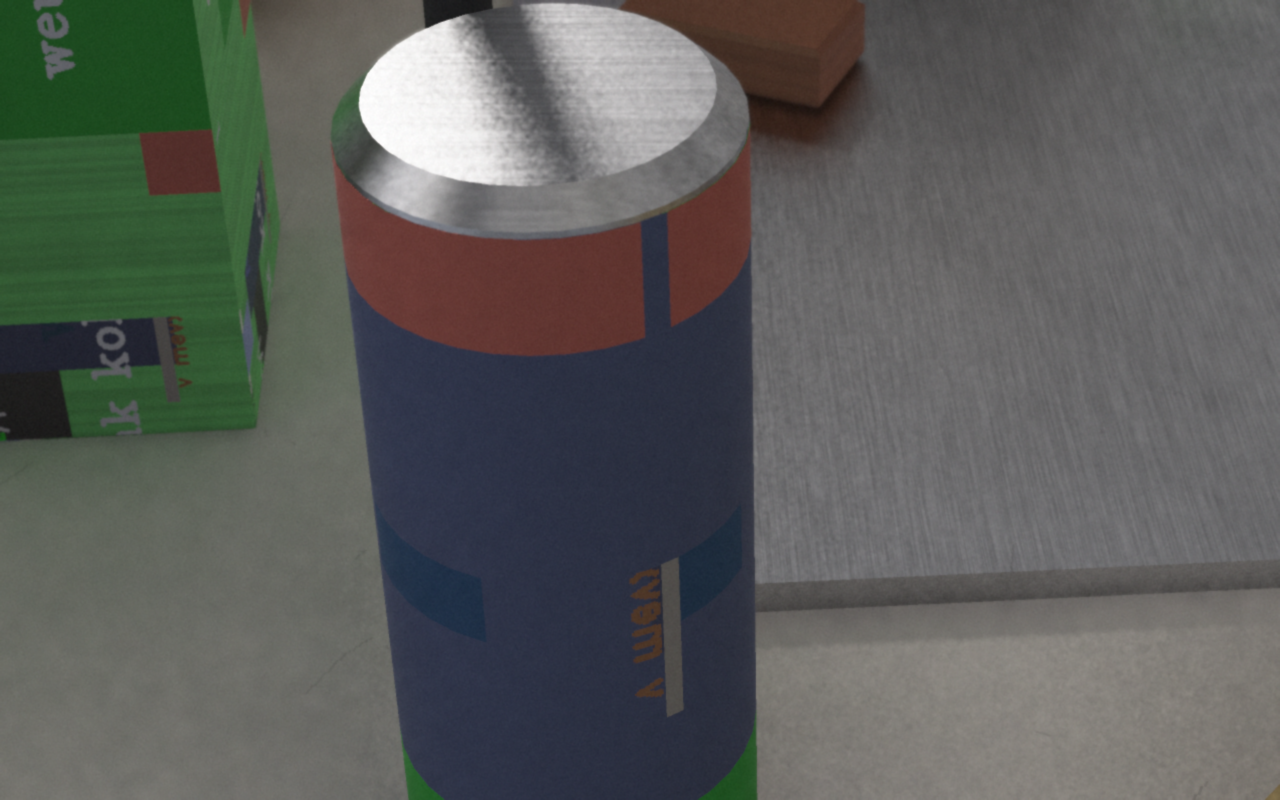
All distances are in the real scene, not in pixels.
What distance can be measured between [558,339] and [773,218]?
0.22 m

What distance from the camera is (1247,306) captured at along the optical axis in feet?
1.71

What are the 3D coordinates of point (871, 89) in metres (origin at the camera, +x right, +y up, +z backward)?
(0.050, 0.067, -0.589)

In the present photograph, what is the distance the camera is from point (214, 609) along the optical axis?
1.539ft

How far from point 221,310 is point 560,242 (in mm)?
181

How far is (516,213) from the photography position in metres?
0.32

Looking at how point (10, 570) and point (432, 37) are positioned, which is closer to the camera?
point (432, 37)

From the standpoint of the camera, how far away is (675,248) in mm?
332

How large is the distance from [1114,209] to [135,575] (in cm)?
20.9

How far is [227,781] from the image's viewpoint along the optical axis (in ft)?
1.43

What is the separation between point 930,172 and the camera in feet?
1.84

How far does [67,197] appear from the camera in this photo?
477 millimetres

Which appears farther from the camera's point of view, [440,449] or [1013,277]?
[1013,277]

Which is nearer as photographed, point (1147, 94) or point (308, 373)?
point (308, 373)

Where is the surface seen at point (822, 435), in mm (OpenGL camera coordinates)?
(33, -6, -492)

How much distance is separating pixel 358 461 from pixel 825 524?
0.293 ft

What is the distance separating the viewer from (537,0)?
0.63 m
